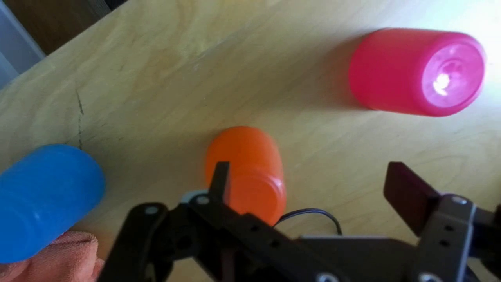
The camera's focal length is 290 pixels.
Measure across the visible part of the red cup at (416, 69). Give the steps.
True span ≈ 6.3 cm
Edges: (413, 114), (420, 29)
Apparent span = sqrt((420 - 413)^2 + (114 - 29)^2) = 85 px
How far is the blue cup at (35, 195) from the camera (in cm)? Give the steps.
True span ≈ 6.5 cm
Edges: (12, 166), (63, 232)
Apparent span = sqrt((63 - 12)^2 + (232 - 166)^2) = 83 px
Distance from the camera = focal length * true span / apparent span = 290 * 6.5 / 83 = 22.7 cm
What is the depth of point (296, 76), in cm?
26.8
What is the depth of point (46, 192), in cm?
21.2
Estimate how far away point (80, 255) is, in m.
0.27
